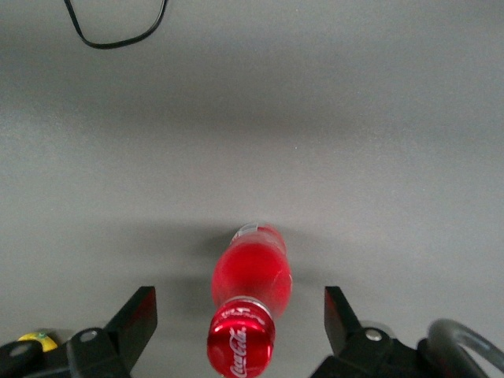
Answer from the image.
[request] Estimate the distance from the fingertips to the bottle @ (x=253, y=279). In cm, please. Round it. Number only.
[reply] 1
